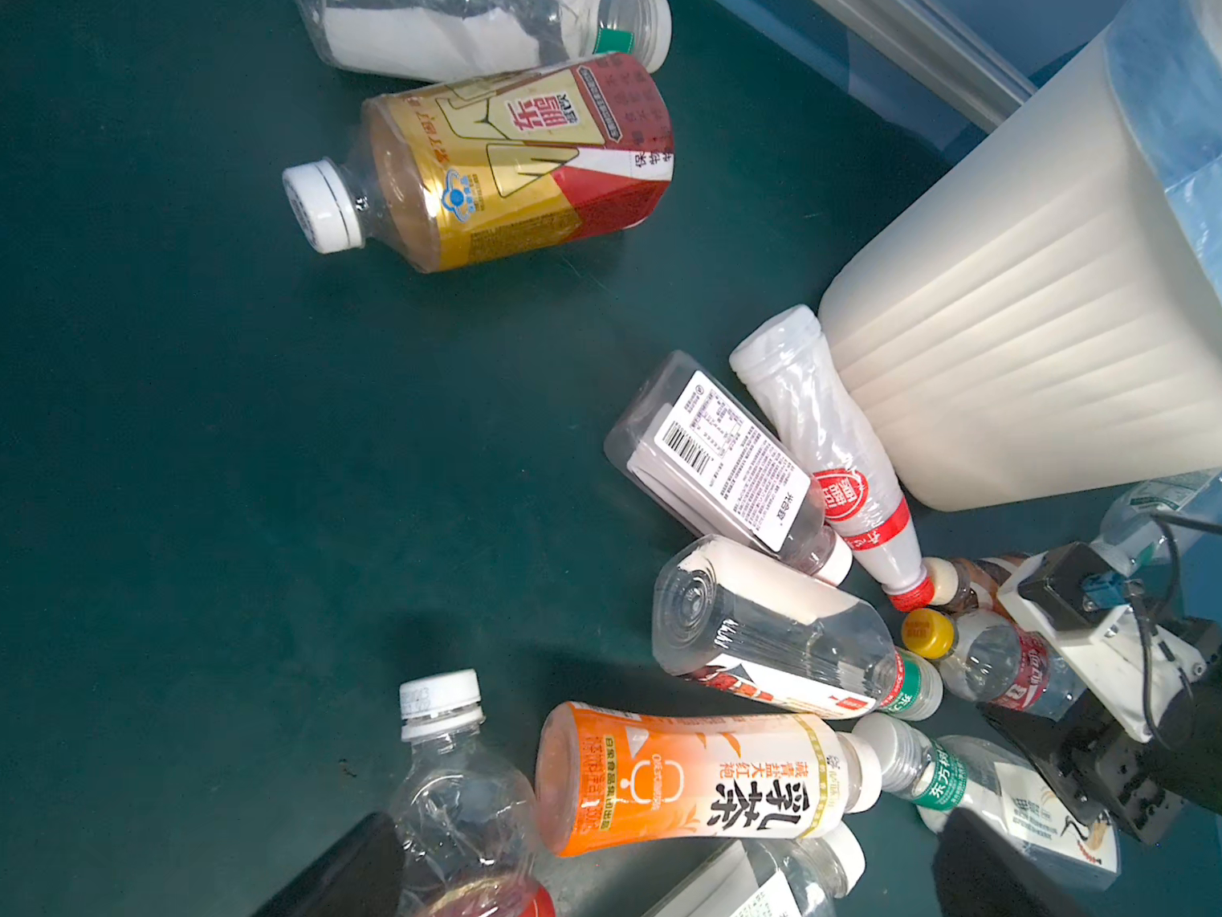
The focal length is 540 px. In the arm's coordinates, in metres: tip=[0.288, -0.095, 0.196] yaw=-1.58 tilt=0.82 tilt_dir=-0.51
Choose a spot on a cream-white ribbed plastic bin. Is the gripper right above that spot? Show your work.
Cream-white ribbed plastic bin: pixel (1043, 360)
Going straight down, the gripper lands at: (477, 723)
Error right in the image ≈ 0.257 m
Error up in the image ≈ 0.170 m
Image right, in the arm's axes = (cos(yaw), sin(yaw)) = (cos(-1.58), sin(-1.58)) = (-0.009, -1.000)
Image up, in the arm's axes = (-sin(yaw), cos(yaw)) = (1.000, -0.009)
Move = error right × image right + error up × image up = 0.257 × (-0.009, -1.000) + 0.170 × (1.000, -0.009) = (0.168, -0.259) m
Target = tip + move = (0.288, -0.095) + (0.168, -0.259) = (0.456, -0.354) m
Length of the move = √(0.168² + (-0.259)²) = 0.309 m
Lined up (within 0.02 m)? 0.309 ≥ 0.02, so no
